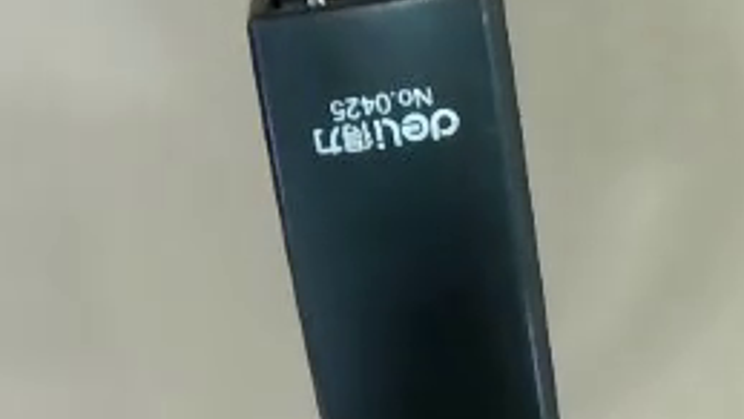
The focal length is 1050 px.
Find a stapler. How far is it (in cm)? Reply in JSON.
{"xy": [412, 351], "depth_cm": 11.9}
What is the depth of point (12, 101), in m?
0.229
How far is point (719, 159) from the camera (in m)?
0.247
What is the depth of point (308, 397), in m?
0.274
